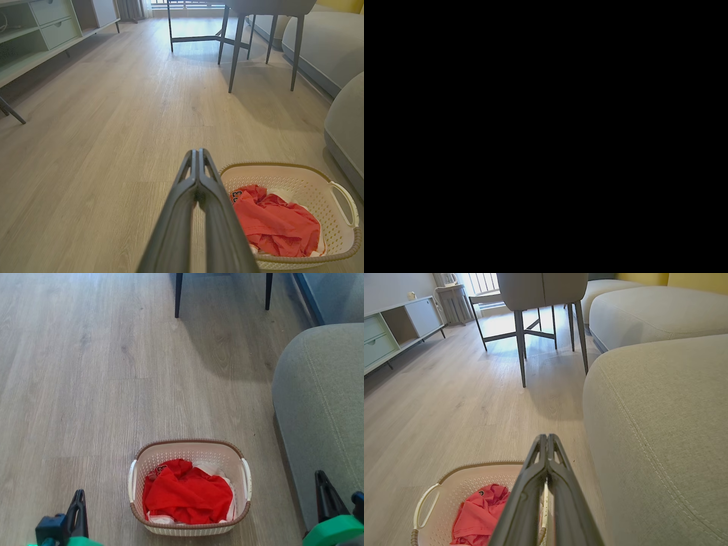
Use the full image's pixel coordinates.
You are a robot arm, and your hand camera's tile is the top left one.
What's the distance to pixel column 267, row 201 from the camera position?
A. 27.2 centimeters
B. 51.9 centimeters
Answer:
B
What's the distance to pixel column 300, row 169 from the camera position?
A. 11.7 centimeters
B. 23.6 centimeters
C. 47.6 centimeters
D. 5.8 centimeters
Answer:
C
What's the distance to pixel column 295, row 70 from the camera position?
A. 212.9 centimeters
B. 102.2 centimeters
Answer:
B
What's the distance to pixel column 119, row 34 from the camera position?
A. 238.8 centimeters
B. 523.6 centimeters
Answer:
A
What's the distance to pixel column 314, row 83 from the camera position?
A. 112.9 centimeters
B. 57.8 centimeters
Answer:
A
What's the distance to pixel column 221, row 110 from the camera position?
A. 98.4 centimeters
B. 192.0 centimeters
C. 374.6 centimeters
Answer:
A
